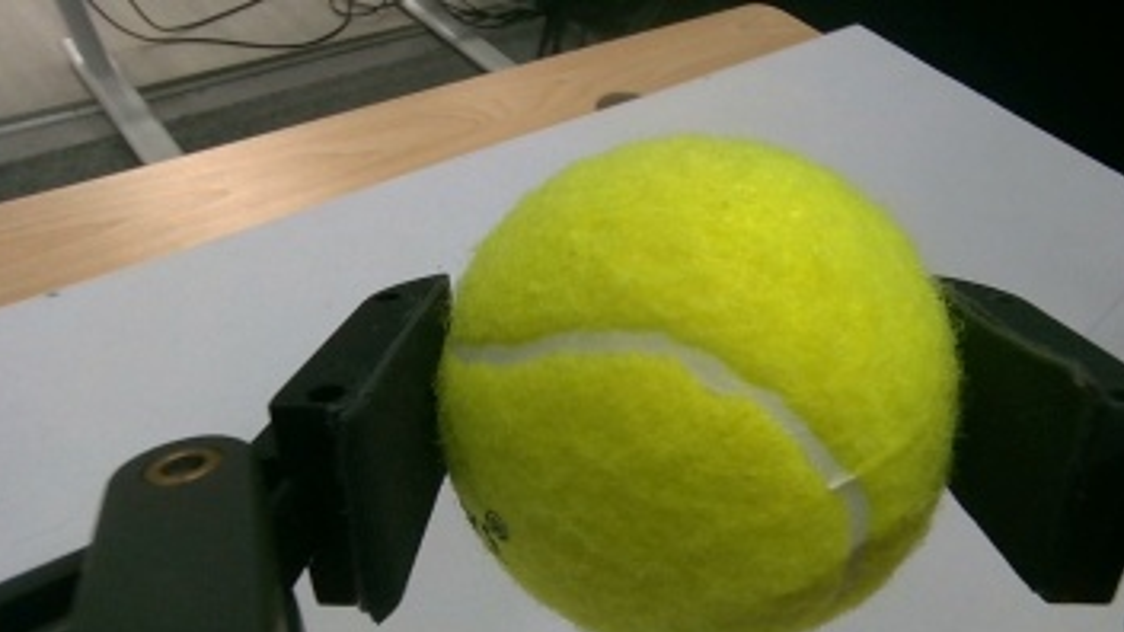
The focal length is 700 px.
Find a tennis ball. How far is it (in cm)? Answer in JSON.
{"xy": [700, 359], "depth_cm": 7.4}
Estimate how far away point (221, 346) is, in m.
0.286
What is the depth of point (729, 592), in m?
0.080
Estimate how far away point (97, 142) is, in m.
1.396
